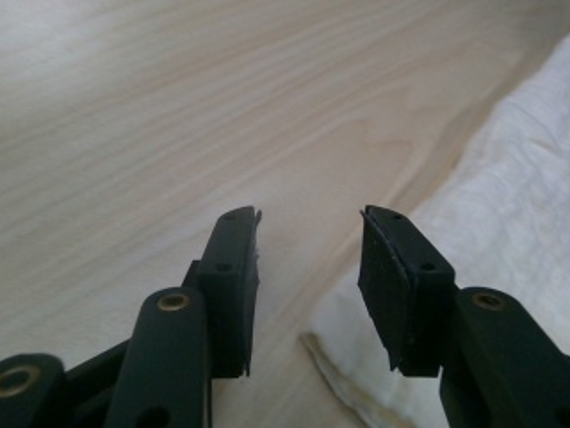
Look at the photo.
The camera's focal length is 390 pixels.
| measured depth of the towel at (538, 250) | 6.5 inches |
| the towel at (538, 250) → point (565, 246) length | 0.6 inches |
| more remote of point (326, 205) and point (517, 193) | Point (517, 193) |
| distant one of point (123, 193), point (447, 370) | Point (123, 193) |
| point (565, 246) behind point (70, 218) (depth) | 2.1 inches |
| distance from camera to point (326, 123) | 6.8 inches |
